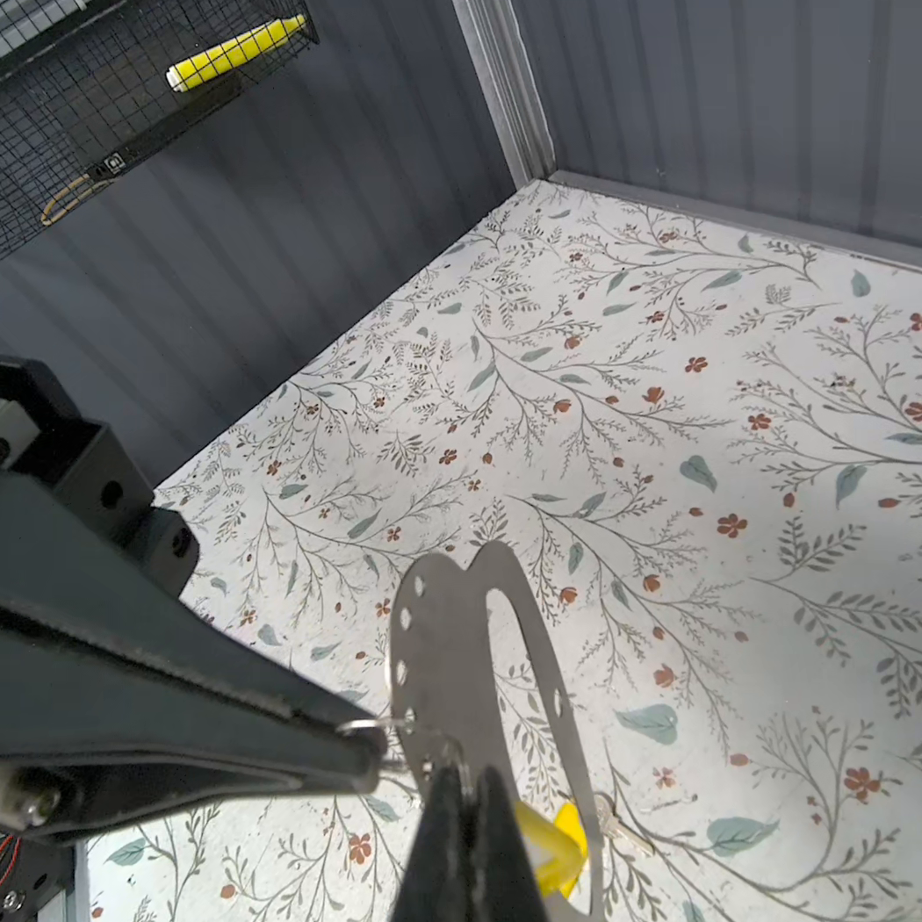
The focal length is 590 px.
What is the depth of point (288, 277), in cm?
71.6
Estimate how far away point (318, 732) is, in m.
0.100
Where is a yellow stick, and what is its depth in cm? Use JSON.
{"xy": [265, 37], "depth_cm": 46.8}
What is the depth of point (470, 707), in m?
0.123
